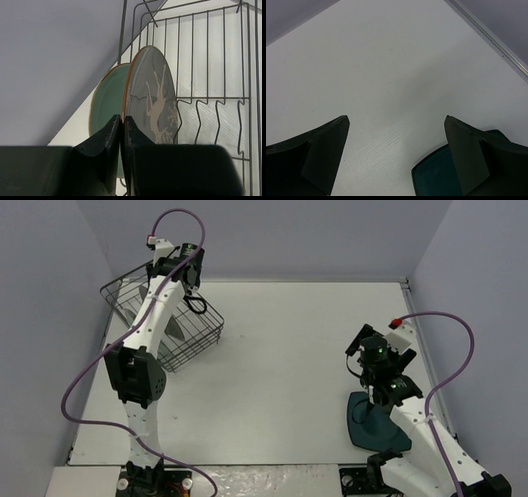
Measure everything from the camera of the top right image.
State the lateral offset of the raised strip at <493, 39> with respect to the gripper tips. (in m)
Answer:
From here, 0.217 m to the right.
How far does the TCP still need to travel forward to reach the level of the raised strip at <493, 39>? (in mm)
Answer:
Around 250 mm to go.
